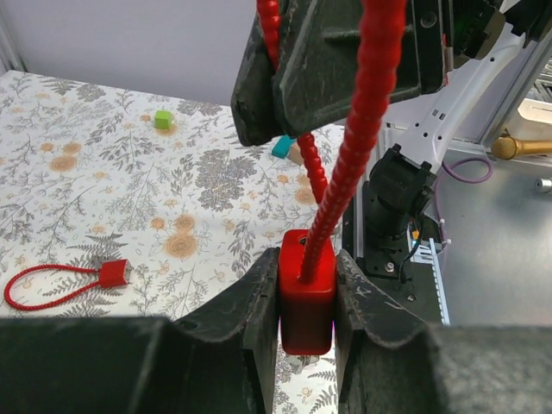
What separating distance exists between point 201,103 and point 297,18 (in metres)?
0.738

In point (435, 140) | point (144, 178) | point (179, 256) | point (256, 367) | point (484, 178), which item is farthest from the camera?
point (484, 178)

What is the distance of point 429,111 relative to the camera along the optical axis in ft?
1.514

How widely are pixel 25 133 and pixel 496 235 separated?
841 mm

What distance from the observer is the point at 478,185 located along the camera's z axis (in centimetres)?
69.3

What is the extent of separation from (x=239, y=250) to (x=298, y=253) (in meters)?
0.433

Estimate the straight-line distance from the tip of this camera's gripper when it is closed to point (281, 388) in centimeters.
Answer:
33.2

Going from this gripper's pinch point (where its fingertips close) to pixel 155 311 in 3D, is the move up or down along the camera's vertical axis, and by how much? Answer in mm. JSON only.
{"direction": "down", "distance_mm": 111}

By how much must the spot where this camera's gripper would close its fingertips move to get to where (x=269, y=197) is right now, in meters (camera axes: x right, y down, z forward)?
(-0.022, -0.035, 0.479)

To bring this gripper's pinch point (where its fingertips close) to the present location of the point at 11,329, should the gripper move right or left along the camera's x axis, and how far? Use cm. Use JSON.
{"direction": "left", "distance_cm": 3.7}

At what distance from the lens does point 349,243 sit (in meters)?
0.572

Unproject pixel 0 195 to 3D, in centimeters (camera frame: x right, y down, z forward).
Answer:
(-40.7, -1.7, 58.7)

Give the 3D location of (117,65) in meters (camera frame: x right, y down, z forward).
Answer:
(-0.331, -0.297, 0.814)

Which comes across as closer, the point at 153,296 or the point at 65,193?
the point at 153,296

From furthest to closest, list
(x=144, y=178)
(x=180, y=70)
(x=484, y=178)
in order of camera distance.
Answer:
(x=180, y=70) > (x=484, y=178) > (x=144, y=178)

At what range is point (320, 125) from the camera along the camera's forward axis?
0.343 ft

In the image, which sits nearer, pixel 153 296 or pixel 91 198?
pixel 153 296

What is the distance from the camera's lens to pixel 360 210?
60.3 cm

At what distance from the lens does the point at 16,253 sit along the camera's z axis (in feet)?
1.710

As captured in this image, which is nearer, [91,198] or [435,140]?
[435,140]

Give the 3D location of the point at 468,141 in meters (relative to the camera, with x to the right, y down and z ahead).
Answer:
(0.433, -0.146, 0.794)

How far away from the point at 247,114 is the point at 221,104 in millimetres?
782

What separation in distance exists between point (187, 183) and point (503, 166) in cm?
64.0

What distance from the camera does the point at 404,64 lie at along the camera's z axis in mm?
135

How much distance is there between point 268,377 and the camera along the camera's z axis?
10.0 cm

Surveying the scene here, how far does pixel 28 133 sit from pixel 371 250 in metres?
0.625

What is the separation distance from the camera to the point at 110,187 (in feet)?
2.019
